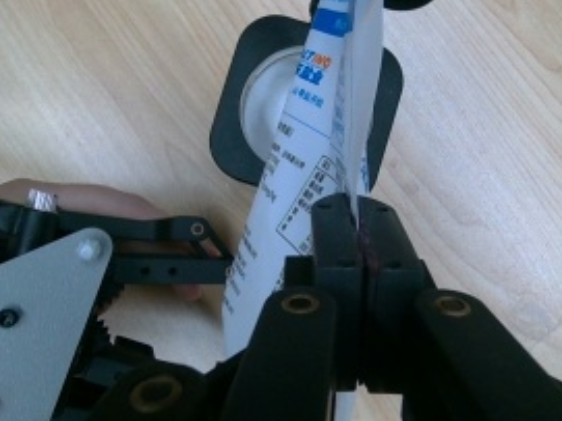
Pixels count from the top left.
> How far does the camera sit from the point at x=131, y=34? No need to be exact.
Roughly 28 centimetres.
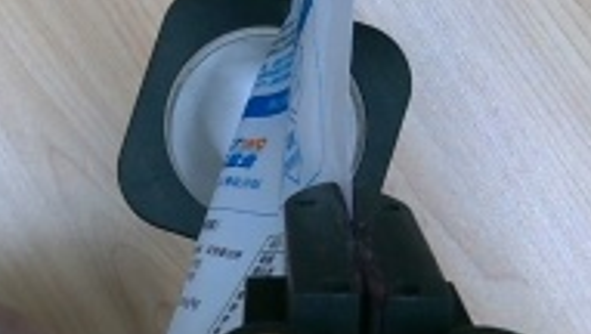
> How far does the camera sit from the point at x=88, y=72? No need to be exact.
Roughly 27 centimetres.
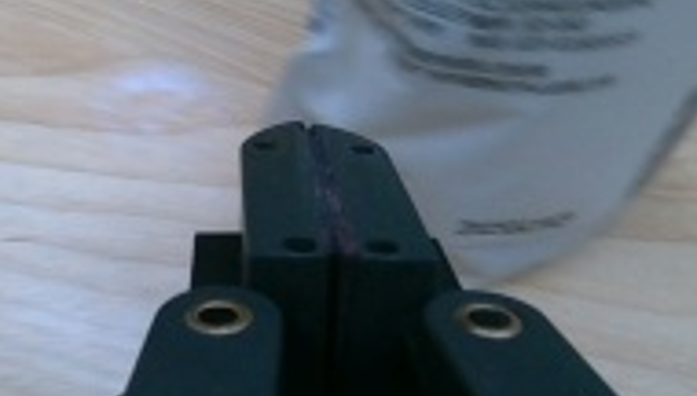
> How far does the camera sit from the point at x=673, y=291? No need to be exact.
Roughly 16 centimetres.
